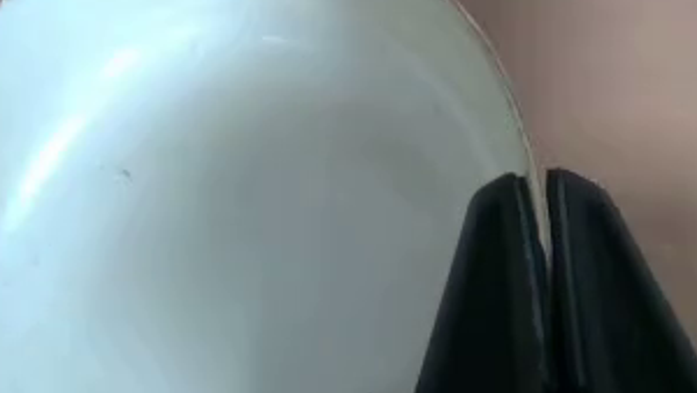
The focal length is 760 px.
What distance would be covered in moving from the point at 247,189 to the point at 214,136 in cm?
1.6

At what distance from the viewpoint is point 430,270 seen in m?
0.151

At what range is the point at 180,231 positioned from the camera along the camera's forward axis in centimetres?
18.3

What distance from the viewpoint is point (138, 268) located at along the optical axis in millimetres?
185

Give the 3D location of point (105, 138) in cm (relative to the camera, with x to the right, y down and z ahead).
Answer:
(-5.6, -1.4, 19.4)

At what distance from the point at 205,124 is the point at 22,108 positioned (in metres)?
0.044

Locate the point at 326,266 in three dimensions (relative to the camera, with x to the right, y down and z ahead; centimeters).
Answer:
(-0.4, 1.5, 16.4)

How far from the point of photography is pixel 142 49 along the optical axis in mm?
190

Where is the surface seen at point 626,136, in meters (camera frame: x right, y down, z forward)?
(0.079, -0.017, 0.207)

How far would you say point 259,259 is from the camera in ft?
0.566

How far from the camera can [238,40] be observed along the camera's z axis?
18.1cm

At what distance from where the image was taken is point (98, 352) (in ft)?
0.604

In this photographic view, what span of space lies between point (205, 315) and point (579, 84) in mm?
124

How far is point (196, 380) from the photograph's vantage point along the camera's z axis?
0.174 m

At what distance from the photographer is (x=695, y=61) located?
20.7 centimetres

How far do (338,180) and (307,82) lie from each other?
0.024m

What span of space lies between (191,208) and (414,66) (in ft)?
0.203

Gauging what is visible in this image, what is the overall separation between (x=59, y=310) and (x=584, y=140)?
5.60 inches
